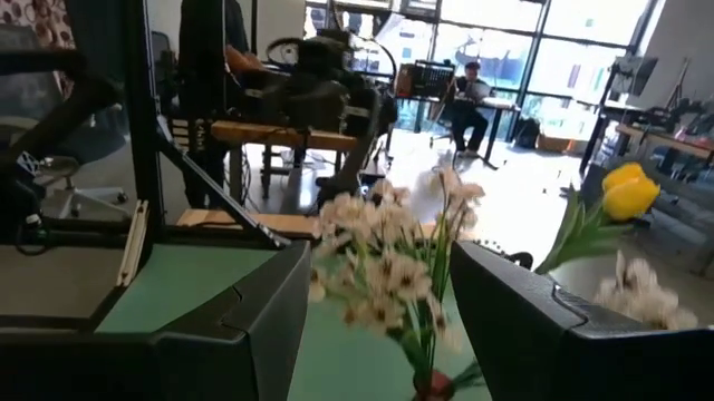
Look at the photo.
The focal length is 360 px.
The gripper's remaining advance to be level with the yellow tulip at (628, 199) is 26.5cm.
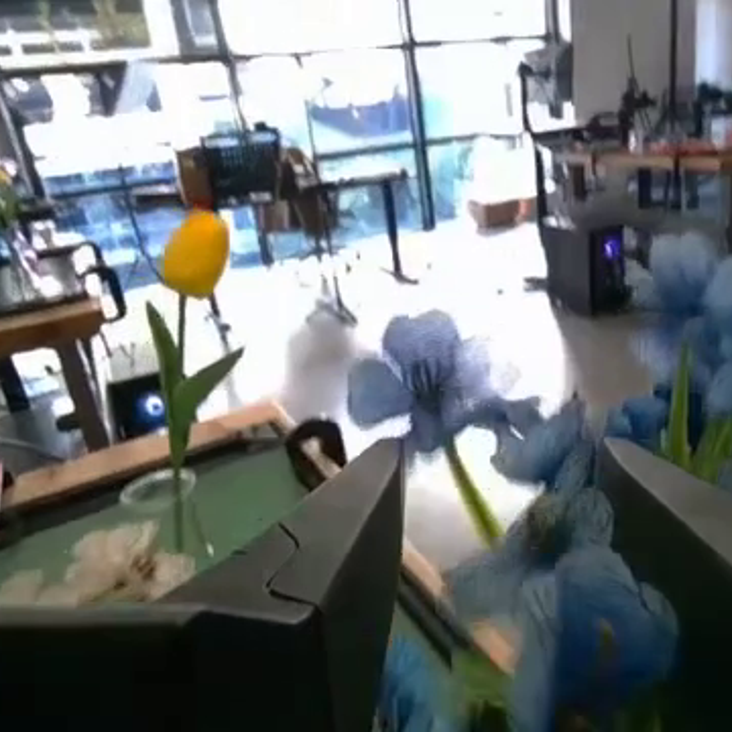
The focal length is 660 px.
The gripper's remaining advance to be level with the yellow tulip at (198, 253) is 24.3cm.
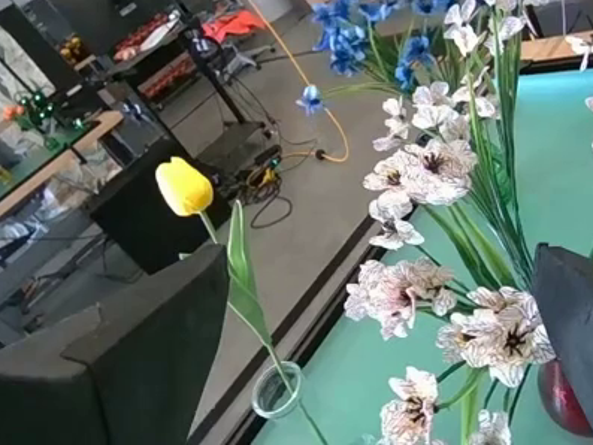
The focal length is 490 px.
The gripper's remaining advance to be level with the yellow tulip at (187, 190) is 24.2cm.
